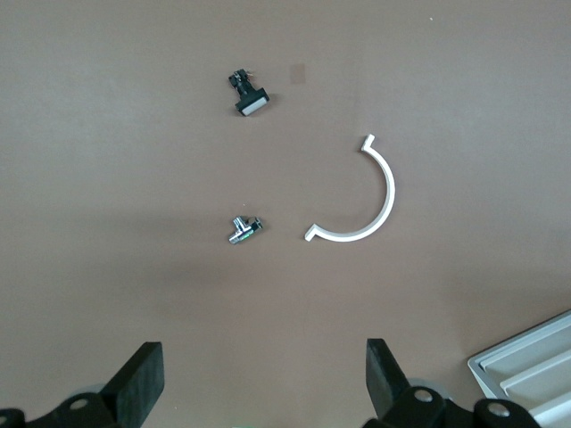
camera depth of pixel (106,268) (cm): 60.2
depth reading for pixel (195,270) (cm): 59.6
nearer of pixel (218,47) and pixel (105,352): pixel (218,47)
